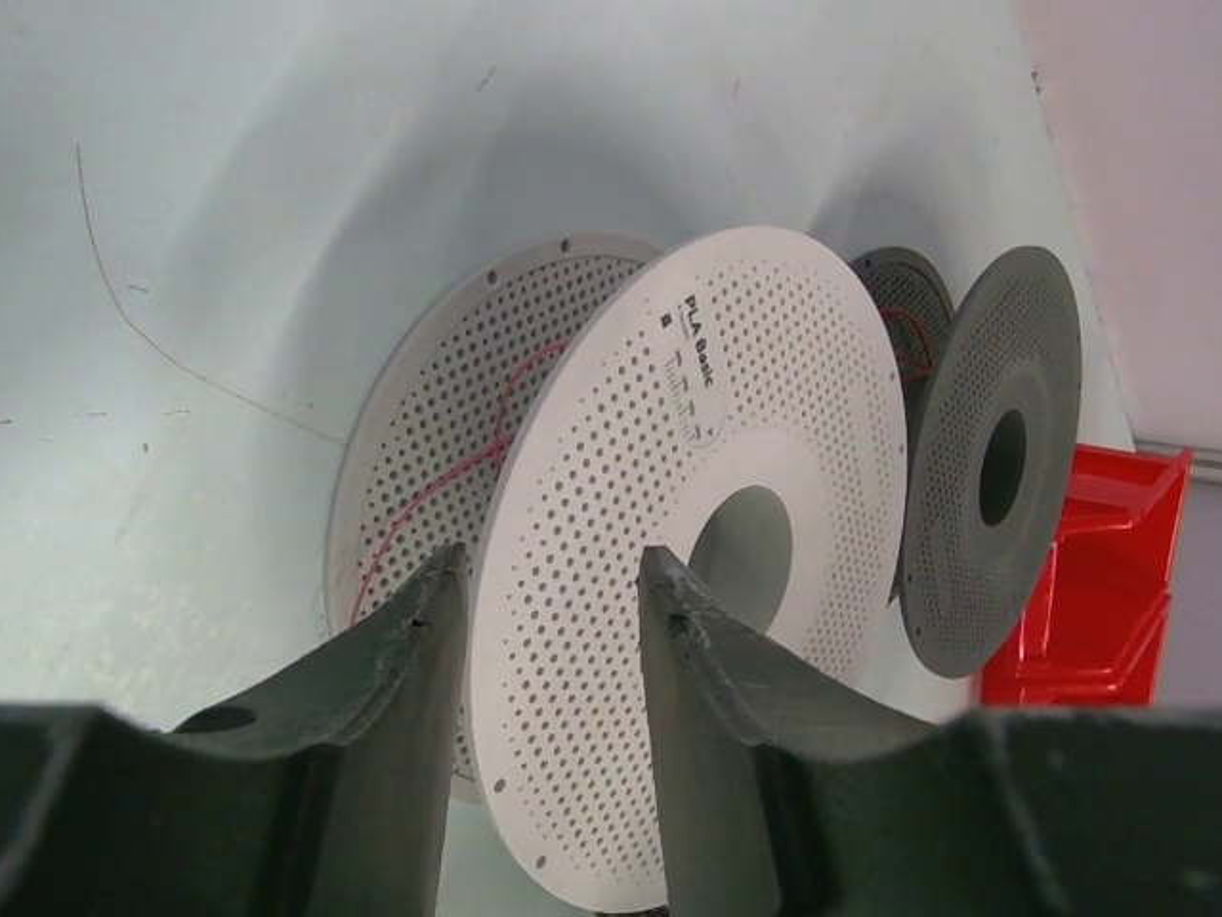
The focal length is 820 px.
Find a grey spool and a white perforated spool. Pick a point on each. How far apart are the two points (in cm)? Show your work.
Grey spool: at (988, 434), depth ≈ 35.4 cm
White perforated spool: at (627, 463), depth ≈ 19.7 cm
Offset across the image ≈ 16.9 cm
Depth offset = 35.4 - 19.7 = 15.7 cm
Distance = sqrt(offset across the image^2 + depth offset^2) = sqrt(16.9^2 + 15.7^2) = 23.1 cm
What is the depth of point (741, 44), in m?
0.299
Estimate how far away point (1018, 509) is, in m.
0.399
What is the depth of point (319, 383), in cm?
21.0
